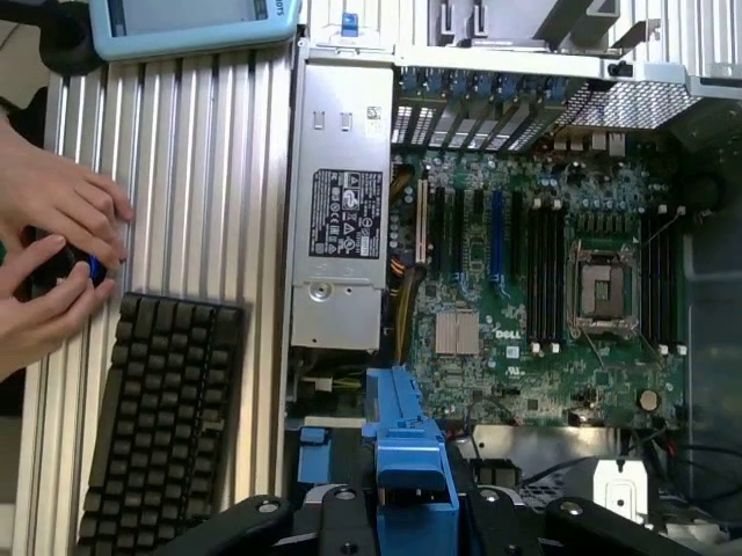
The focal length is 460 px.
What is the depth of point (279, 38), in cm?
48.3
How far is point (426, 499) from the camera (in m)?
0.103
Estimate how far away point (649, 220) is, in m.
0.489
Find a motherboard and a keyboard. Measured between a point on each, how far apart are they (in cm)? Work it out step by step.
Motherboard: pixel (550, 319), depth ≈ 47.7 cm
Keyboard: pixel (176, 358), depth ≈ 44.8 cm
Offset across the image ≈ 38.1 cm
Depth offset = 47.7 − 44.8 = 2.9 cm
Distance = √(offset across the image² + depth offset²) = √(38.1² + 2.9²) = 38.2 cm
